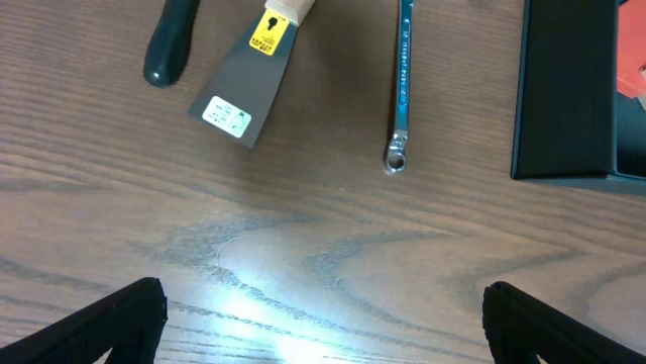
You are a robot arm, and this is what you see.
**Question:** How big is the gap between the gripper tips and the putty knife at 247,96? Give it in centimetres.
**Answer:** 17.2

